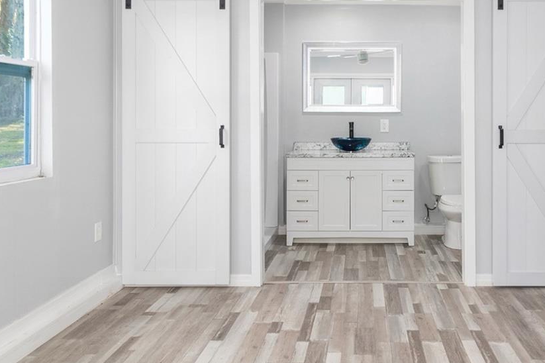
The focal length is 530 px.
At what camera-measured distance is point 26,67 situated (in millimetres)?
3174

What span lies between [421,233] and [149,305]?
9.51 ft

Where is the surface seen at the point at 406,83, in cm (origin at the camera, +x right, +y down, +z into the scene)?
(143, -105, 539)

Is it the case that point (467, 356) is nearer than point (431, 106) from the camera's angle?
Yes

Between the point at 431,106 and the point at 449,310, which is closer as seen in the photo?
the point at 449,310

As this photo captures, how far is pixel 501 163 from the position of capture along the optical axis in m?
3.62

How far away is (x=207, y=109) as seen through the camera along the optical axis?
12.9 feet

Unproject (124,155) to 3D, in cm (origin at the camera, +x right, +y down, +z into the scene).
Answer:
(-104, -20, 406)

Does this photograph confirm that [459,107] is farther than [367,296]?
Yes

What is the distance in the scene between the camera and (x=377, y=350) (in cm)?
285

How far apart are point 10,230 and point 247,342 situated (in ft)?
4.44

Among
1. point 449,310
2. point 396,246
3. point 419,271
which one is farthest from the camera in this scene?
point 396,246

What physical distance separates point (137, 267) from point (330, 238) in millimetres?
1854

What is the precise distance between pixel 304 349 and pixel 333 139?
2.76m

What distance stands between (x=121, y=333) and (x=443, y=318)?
1896 millimetres

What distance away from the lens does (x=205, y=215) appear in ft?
13.2

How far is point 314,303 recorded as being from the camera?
3654 mm

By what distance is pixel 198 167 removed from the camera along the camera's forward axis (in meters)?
3.98

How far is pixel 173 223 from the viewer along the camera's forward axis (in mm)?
4069

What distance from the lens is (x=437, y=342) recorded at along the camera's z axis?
2.89 metres

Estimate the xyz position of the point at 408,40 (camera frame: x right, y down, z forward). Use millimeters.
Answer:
(1447, -1491, 5317)

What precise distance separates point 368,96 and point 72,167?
3086mm

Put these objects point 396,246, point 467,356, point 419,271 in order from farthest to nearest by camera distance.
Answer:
point 396,246 > point 419,271 > point 467,356
